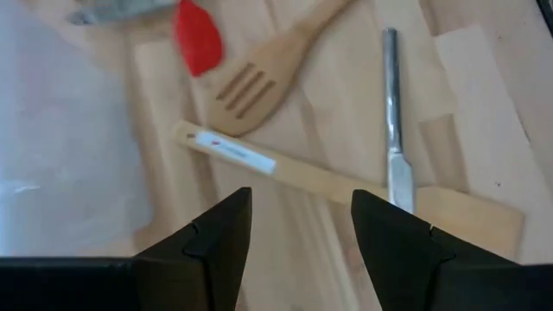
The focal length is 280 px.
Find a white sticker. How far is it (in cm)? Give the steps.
Position in the image: (235, 150)
Endpoints: (197, 135), (274, 168)
Span in pixels = √((274 - 197)² + (168 - 135)²) = 84 px
True span ≈ 7.6 cm
Depth = focal length · true span / span in pixels = 280 · 7.6 / 84 = 25.3 cm
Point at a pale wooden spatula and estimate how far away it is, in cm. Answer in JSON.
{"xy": [346, 183], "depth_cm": 24.3}
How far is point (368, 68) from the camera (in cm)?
25.4
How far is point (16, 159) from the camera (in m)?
0.269
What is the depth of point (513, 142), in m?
0.239
